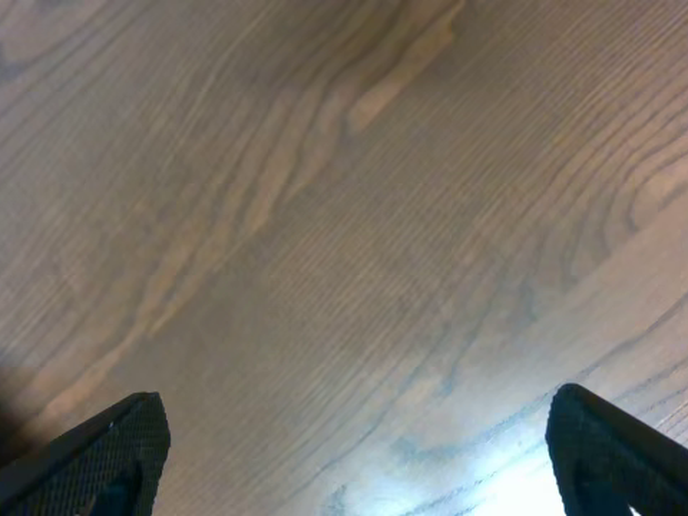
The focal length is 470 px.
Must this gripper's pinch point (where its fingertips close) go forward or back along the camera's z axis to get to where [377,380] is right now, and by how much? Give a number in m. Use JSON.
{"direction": "forward", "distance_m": 0.236}

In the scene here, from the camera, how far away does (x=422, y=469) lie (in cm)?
32.4

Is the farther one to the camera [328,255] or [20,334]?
[20,334]

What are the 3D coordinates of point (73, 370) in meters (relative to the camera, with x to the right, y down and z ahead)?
(-0.222, 0.093, 0.387)

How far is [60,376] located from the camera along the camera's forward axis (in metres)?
0.390

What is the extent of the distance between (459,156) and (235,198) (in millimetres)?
169

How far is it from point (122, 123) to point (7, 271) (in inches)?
6.45

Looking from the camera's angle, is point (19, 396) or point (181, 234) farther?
point (19, 396)

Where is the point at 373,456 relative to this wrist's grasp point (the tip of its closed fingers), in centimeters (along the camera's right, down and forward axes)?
(1.9, 10.7, 23.7)

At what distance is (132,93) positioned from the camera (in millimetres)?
379

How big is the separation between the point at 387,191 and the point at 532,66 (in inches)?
5.09

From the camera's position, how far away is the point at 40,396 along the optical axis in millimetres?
394

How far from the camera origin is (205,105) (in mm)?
365

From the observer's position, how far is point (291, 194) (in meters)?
0.348

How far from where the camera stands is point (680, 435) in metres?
0.288

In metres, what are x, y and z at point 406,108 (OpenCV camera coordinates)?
(0.045, -0.107, 0.330)

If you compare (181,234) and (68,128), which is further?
(68,128)

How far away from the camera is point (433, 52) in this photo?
32.6 cm

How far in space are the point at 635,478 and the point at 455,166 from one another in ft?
0.905

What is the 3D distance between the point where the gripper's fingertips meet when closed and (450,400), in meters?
0.245

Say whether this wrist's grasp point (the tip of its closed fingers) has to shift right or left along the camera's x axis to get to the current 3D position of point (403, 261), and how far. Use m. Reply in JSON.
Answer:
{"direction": "right", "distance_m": 0.040}

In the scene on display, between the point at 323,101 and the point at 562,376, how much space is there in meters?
0.255

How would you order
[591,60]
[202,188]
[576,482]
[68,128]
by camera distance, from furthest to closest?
[68,128], [202,188], [591,60], [576,482]

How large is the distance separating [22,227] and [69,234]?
48 millimetres

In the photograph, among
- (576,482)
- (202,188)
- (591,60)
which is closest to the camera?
(576,482)

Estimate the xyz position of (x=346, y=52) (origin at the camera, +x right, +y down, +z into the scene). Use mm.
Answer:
(2, -151, 340)

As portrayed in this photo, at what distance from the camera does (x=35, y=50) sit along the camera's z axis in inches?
15.81
